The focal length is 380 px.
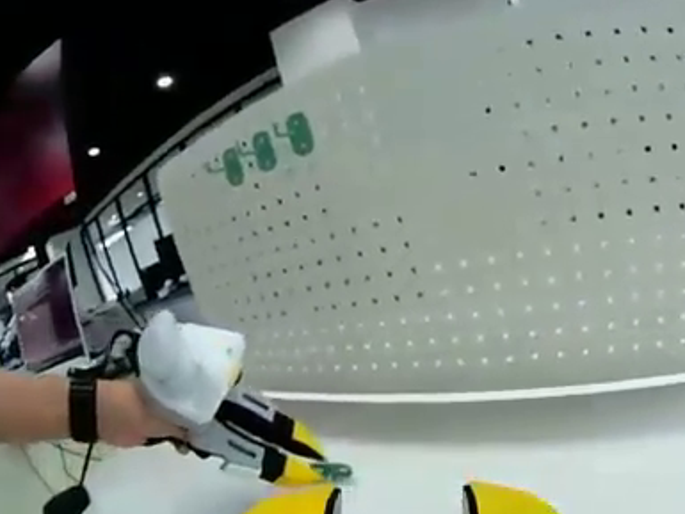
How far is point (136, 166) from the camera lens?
4900 millimetres

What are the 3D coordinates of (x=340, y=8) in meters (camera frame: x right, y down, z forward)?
(-0.094, -1.919, 2.428)

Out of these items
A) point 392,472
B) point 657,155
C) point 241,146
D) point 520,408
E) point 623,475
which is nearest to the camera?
point 623,475

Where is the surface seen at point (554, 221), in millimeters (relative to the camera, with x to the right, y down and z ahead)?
(175, -35, 279)

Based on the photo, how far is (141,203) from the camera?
16.413 feet

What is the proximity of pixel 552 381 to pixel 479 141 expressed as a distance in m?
0.242

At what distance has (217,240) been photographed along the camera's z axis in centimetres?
47.7

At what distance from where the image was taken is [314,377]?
46.7 cm

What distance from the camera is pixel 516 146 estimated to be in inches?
10.92

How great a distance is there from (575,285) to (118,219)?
6.362m

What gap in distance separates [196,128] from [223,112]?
1.570ft

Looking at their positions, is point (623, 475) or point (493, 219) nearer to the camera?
point (623, 475)

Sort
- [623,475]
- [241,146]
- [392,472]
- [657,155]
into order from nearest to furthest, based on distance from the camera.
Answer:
[623,475], [657,155], [392,472], [241,146]

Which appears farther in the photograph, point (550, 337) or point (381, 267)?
point (381, 267)

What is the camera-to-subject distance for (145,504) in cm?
33.8

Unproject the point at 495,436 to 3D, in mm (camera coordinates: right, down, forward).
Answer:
(138, 163, 295)

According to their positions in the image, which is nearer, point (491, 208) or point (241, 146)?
point (491, 208)

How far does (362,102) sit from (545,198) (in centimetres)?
18.5

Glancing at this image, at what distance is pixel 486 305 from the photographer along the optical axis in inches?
12.96

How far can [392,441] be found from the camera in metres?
0.341

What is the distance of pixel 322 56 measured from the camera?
8.504 feet

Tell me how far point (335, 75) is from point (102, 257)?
21.526 ft

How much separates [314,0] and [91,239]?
17.224 ft
